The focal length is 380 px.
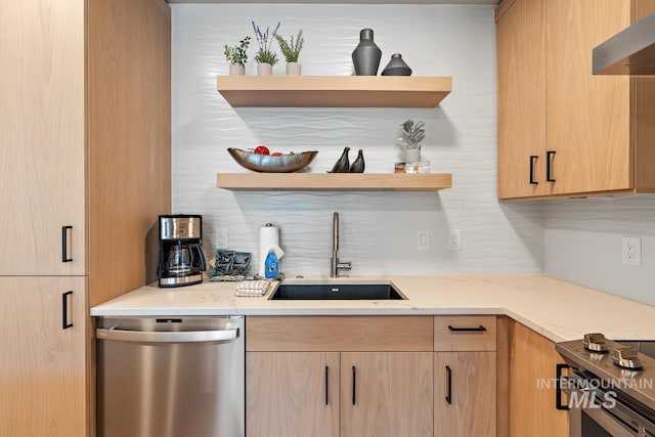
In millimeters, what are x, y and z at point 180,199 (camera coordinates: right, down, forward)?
(-833, -110, 2170)

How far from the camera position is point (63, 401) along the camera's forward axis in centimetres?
143

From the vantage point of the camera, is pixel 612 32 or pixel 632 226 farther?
pixel 632 226

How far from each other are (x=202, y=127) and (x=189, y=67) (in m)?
0.35

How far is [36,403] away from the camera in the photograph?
1426 mm

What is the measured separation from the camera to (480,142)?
2.17 metres

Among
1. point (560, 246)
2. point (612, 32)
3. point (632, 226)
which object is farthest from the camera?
point (560, 246)

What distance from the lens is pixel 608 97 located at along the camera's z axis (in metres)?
1.26

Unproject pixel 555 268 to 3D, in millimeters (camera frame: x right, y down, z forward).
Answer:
(1233, 271, 2070)

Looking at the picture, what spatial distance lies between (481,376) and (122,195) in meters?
1.69

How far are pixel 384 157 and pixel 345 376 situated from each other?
1.19m

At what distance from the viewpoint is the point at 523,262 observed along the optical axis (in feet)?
7.14

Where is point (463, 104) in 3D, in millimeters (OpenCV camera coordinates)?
(768, -643, 2166)

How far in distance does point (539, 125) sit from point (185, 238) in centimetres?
172

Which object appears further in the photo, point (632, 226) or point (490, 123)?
point (490, 123)

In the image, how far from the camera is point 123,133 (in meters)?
1.70

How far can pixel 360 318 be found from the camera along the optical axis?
1.50 metres

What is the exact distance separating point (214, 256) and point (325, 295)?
67 centimetres

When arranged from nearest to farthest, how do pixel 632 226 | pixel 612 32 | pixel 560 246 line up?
pixel 612 32 → pixel 632 226 → pixel 560 246

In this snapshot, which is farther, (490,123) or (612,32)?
(490,123)

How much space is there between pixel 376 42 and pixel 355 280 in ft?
4.40

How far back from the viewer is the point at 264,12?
2148mm

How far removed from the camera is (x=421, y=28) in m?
2.16
